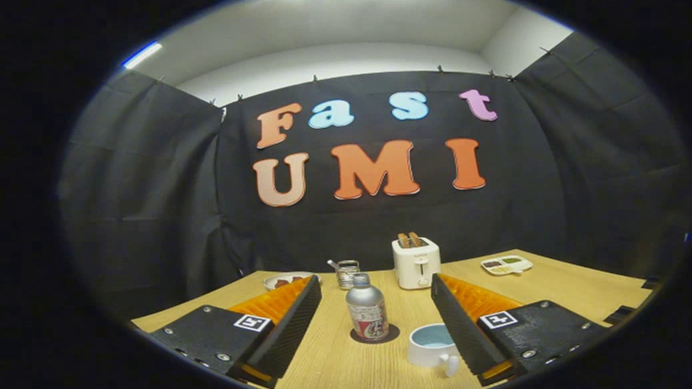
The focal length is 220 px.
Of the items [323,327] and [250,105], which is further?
[250,105]

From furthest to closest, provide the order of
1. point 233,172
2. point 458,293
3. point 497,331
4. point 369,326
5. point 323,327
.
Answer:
point 233,172, point 323,327, point 369,326, point 458,293, point 497,331

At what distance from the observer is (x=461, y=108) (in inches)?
35.08

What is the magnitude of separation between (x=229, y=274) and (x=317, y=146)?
3.094 feet

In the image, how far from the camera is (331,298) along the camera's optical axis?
60.4 centimetres

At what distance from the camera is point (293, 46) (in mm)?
1329

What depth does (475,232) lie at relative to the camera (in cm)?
84.3

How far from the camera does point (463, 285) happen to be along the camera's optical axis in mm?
105

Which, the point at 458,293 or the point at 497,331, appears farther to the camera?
the point at 458,293

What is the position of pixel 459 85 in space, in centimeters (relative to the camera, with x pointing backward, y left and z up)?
(-90.0, -57.1, 67.1)

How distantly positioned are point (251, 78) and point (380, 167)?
132.3 centimetres

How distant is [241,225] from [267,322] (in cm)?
116.0

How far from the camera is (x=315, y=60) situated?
4.176ft

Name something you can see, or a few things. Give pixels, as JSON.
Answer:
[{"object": "ceiling strip", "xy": [141, 54]}]

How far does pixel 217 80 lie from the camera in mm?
1412

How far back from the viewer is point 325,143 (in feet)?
3.327

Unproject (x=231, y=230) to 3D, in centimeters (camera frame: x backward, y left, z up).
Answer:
(-108.9, 64.4, -22.3)

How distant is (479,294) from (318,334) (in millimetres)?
447
